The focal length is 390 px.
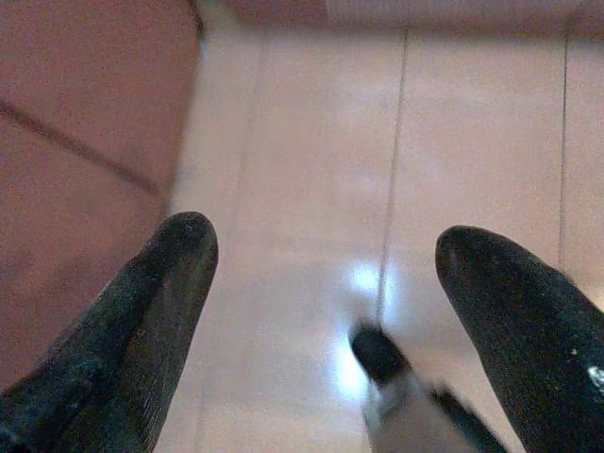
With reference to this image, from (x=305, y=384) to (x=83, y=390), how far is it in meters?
0.67

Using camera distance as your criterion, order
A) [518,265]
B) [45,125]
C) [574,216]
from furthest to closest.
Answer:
[574,216]
[45,125]
[518,265]

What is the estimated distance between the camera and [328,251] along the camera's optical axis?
0.70 metres

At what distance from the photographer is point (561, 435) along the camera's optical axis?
0.200ft

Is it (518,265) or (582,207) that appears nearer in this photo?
(518,265)

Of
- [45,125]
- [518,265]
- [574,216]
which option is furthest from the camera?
[574,216]

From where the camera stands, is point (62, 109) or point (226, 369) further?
point (226, 369)

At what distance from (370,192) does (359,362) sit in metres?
0.31

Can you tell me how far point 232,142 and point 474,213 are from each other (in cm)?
48.8

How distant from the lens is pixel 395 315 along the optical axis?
2.207ft

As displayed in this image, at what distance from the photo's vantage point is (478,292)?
0.08 m

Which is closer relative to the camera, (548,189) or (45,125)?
(45,125)

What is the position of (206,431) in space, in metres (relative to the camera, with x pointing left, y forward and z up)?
(0.179, 0.677, -0.376)

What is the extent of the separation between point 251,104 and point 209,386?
1.839 ft

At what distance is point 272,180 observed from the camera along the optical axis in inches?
29.26

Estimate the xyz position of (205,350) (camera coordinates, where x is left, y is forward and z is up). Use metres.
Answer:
(0.187, 0.702, -0.236)

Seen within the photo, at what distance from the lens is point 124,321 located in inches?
2.42

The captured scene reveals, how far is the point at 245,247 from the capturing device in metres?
0.73

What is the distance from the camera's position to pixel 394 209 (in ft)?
2.31

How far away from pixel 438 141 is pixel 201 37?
558 mm

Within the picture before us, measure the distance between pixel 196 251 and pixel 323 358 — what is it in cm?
63.1

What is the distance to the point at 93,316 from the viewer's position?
0.06 metres

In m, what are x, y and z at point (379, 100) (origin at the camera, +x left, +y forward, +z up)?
(-0.148, 0.744, 0.245)
